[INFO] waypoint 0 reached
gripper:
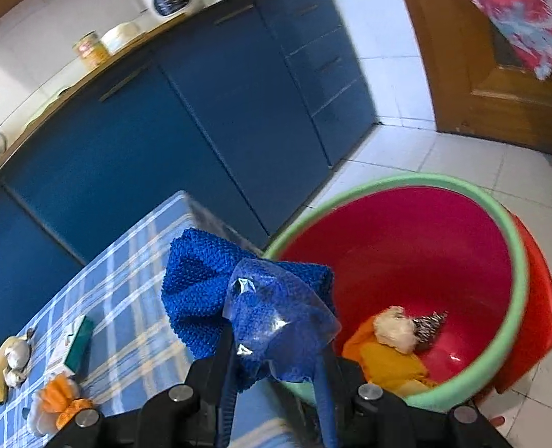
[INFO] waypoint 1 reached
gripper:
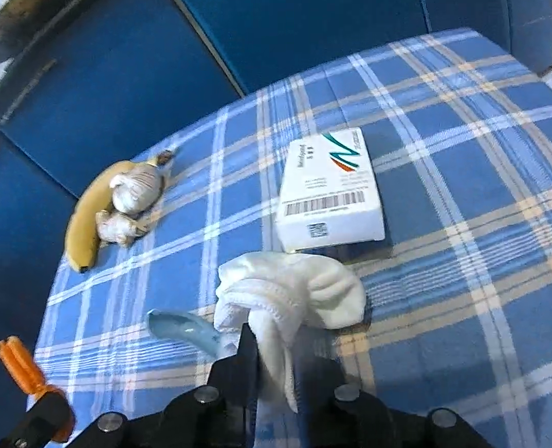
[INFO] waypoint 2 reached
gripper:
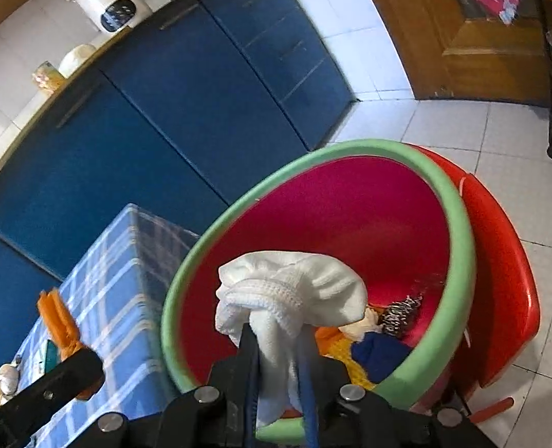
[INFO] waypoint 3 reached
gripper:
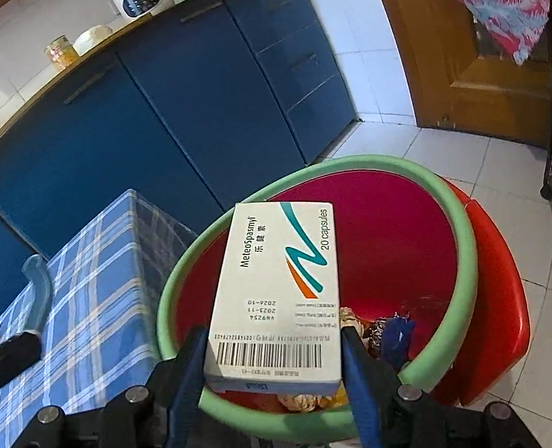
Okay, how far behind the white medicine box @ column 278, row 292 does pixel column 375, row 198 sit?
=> approximately 17.2 cm
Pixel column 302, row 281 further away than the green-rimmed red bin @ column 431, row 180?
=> no
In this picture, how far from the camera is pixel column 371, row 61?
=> approximately 109.4 cm
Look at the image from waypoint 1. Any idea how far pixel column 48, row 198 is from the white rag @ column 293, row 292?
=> approximately 60.5 cm
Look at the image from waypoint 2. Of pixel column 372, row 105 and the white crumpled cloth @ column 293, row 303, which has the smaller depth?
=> the white crumpled cloth @ column 293, row 303
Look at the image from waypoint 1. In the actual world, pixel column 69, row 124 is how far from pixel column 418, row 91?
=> approximately 53.1 cm
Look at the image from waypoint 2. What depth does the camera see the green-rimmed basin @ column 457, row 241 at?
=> approximately 15.3 cm
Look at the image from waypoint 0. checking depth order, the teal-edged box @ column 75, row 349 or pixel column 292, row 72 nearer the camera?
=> the teal-edged box @ column 75, row 349
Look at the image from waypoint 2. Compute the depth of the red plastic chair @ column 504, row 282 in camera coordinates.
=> approximately 18.6 cm
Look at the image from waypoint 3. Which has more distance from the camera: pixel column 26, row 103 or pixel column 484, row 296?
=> pixel column 26, row 103
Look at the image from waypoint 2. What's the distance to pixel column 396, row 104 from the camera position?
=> approximately 117.3 cm
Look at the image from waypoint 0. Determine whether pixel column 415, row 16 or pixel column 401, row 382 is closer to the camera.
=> pixel column 401, row 382
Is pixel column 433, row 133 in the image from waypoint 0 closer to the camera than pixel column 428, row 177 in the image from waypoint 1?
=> no
